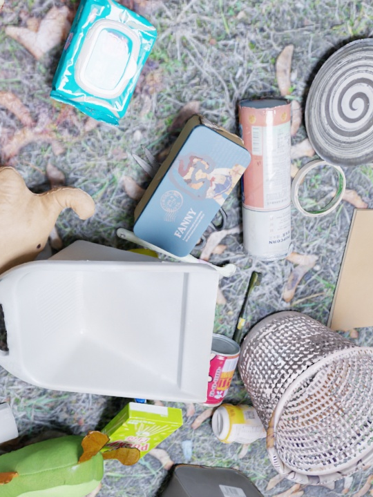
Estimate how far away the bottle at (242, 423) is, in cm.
103.3
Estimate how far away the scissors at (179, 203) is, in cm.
86.3
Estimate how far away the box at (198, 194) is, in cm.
81.6
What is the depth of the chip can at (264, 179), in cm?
86.2
